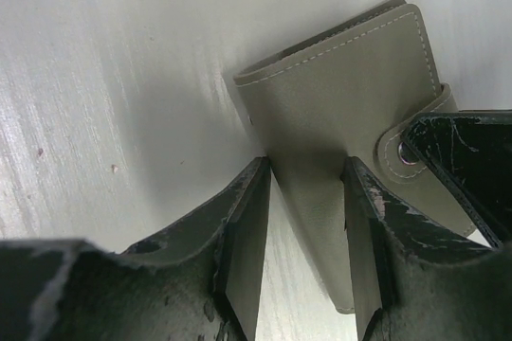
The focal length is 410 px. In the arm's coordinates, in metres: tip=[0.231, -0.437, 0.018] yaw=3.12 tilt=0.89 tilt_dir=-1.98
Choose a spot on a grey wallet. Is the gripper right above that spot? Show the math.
Grey wallet: at (334, 94)
Going straight down, the gripper lands at: (306, 166)
Offset right in the picture ~ 0.008 m
Offset up in the picture ~ 0.026 m
Picture right, in the arm's axes = (cos(yaw), sin(yaw)) = (cos(3.12), sin(3.12)) = (-1.000, 0.022)
Picture up, in the arm's axes = (-sin(yaw), cos(yaw)) = (-0.022, -1.000)
Move = offset right * picture right + offset up * picture up = 0.008 * (-1.000, 0.022) + 0.026 * (-0.022, -1.000) = (-0.009, -0.026) m
Goal = tip + move = (0.231, -0.437) + (-0.009, -0.026) = (0.222, -0.463) m
Length of the move = sqrt((-0.009)**2 + (-0.026)**2) = 0.028 m
Lined up (within 0.02 m)? 0.028 >= 0.02, so no
